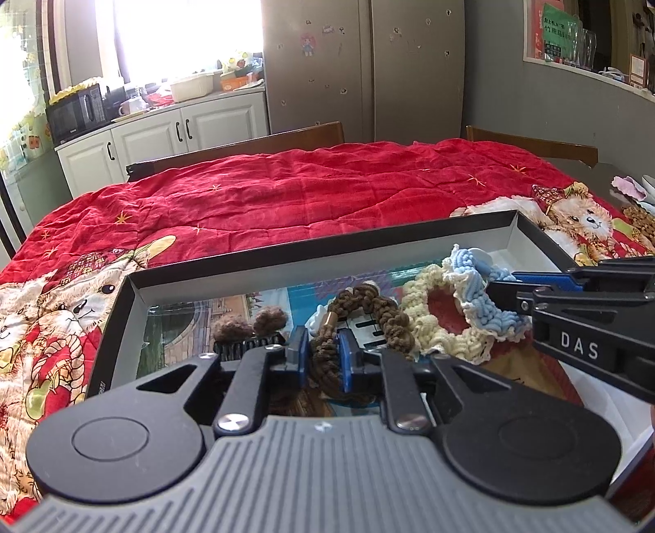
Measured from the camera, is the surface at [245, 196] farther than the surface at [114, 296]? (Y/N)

Y

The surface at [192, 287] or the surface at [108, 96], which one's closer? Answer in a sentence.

That would be the surface at [192, 287].

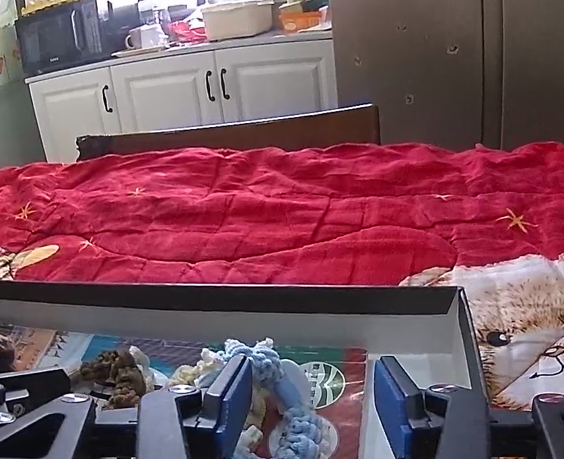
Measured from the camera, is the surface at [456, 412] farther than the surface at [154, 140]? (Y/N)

N

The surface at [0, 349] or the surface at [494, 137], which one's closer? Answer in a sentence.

That would be the surface at [0, 349].

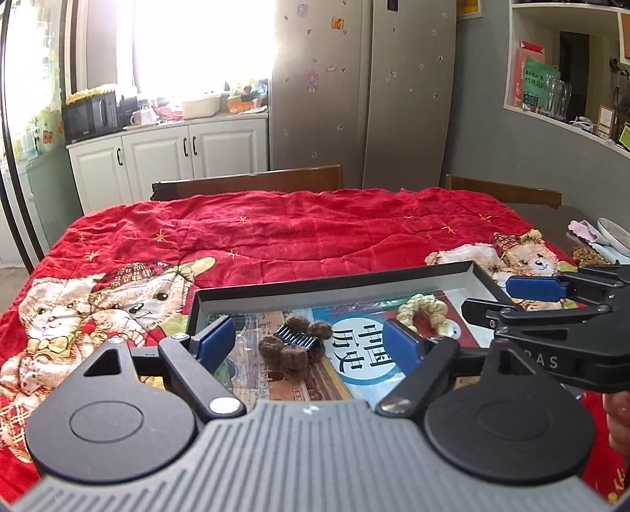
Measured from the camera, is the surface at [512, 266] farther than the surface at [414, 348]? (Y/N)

Y

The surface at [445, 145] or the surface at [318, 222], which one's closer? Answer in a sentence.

That would be the surface at [318, 222].

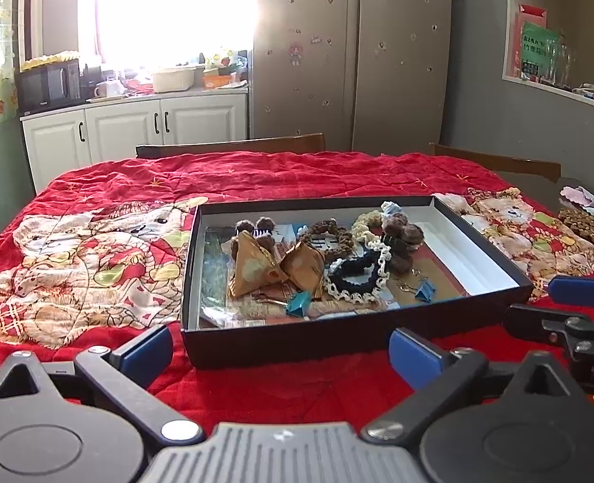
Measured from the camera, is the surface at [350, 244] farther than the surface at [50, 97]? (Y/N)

N

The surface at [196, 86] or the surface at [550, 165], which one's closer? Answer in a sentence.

That would be the surface at [550, 165].

